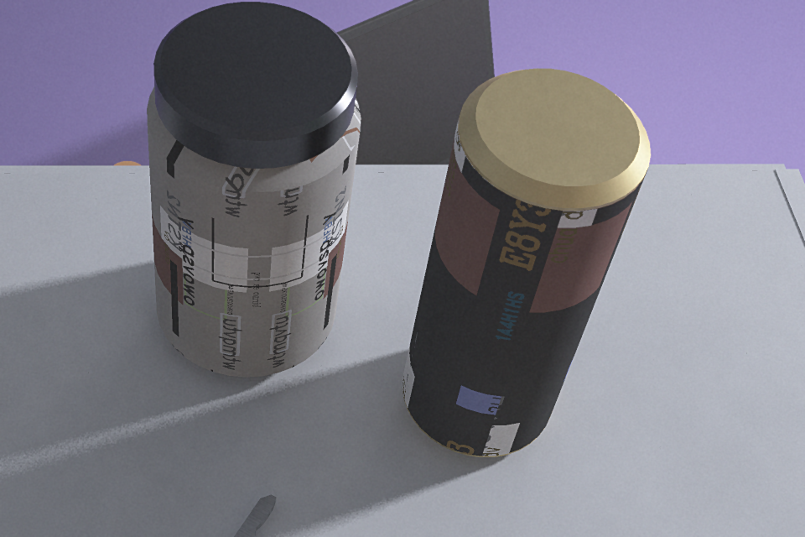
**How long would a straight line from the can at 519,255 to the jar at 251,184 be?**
About 79 mm.

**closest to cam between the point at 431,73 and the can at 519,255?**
The can at 519,255.

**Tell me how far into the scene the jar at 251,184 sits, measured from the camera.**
About 356 mm.

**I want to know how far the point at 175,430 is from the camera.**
About 419 mm.

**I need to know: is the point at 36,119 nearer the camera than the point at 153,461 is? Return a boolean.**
False

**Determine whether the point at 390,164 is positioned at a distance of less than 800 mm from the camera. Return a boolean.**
False

